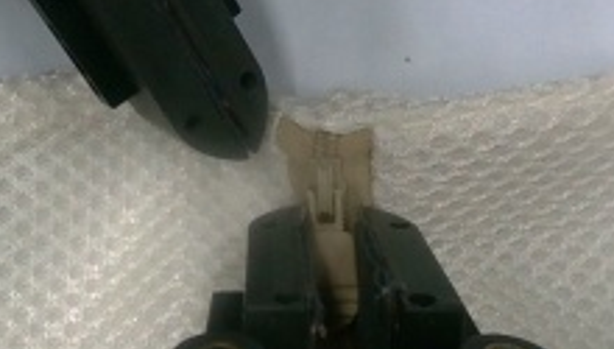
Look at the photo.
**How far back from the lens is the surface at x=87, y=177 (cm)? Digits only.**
11.5

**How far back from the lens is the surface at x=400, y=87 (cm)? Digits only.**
12.8

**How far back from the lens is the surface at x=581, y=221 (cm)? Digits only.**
12.0

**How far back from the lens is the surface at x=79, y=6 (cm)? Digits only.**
9.1

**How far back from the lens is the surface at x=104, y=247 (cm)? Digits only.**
11.2

